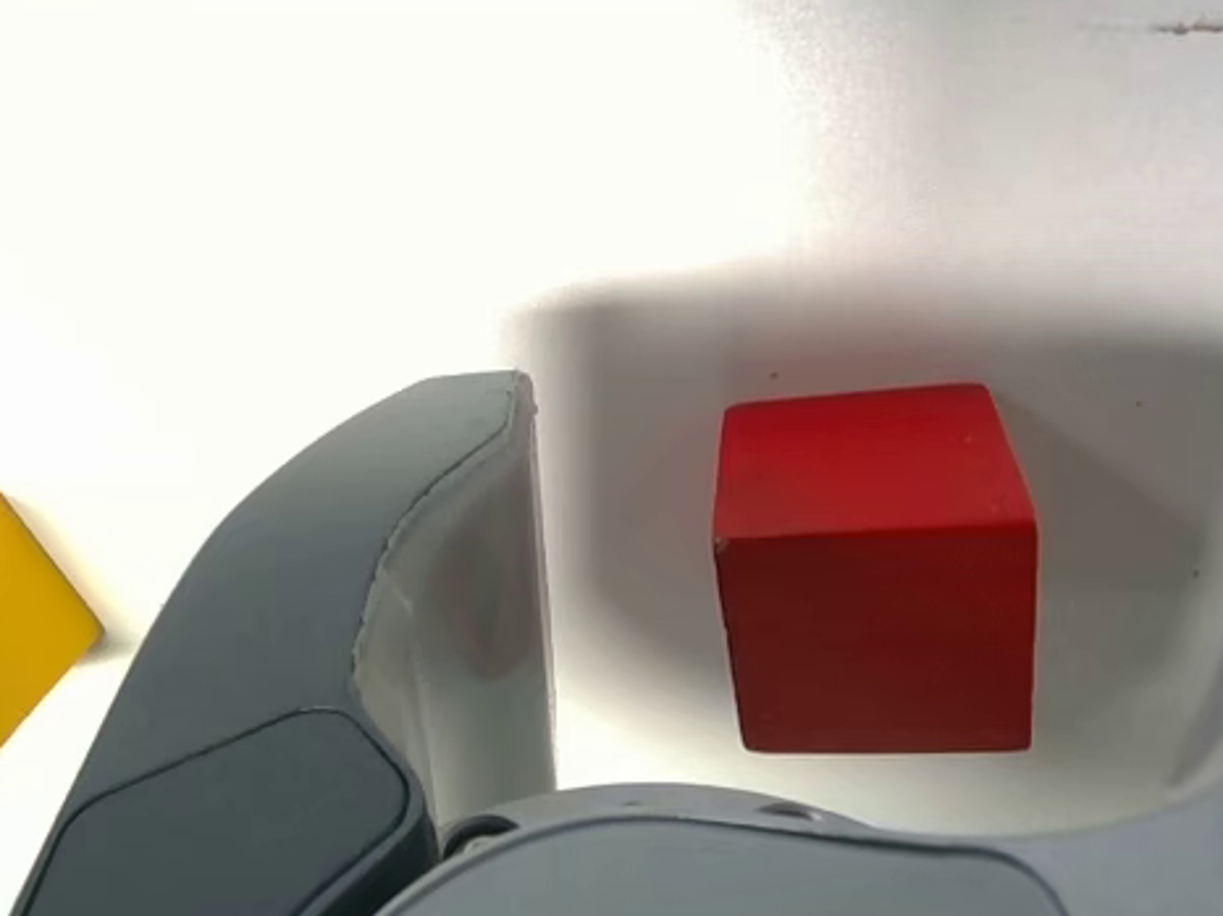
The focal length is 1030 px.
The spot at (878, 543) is 4 centimeters above the tabletop.
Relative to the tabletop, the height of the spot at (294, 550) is 9 centimeters.
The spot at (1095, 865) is 11 centimeters above the tabletop.
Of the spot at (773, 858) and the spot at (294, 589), the spot at (294, 589) is lower.
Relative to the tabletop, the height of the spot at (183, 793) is 11 centimeters.
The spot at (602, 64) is 0 centimeters above the tabletop.
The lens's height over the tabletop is 15 centimeters.
